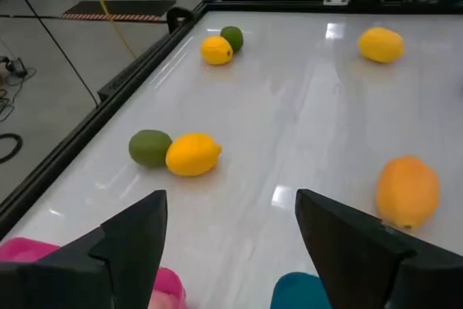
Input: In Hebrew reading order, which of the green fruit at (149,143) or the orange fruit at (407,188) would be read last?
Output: the green fruit
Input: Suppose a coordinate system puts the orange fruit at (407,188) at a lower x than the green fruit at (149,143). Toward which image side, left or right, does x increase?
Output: left
